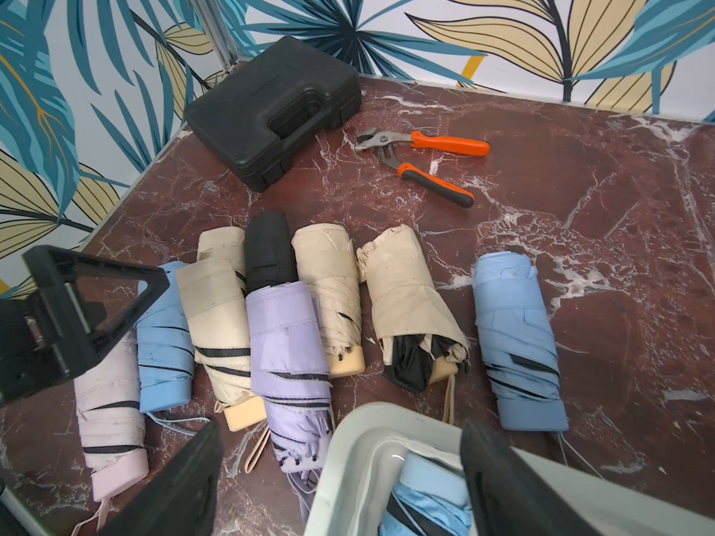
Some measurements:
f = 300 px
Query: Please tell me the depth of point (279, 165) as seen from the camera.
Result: Close to 44 centimetres.
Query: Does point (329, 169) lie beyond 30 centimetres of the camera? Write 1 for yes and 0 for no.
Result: 1
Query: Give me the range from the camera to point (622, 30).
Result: I'd say 40 centimetres.
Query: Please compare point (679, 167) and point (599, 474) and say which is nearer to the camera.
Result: Point (599, 474) is closest.
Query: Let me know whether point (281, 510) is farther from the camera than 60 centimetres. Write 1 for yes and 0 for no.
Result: 0
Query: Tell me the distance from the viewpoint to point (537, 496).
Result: Maybe 7 centimetres.
